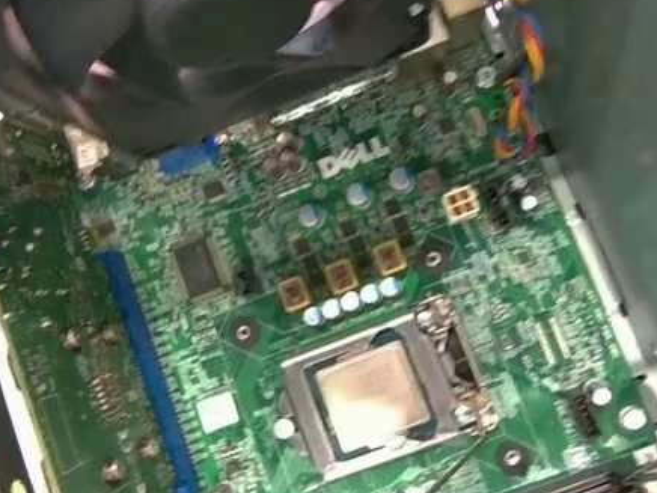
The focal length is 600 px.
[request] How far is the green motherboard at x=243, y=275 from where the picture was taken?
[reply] 8.8 in.
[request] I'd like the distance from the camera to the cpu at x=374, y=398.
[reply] 8.3 in.
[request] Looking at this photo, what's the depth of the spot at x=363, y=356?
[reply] 8.3 in.
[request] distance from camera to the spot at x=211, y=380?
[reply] 8.7 in.
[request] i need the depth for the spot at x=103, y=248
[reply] 8.8 in.
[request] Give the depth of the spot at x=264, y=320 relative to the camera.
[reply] 8.7 in.
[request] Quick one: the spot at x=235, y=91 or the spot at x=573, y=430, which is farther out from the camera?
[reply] The spot at x=573, y=430.
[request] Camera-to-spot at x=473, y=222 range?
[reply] 8.5 in.
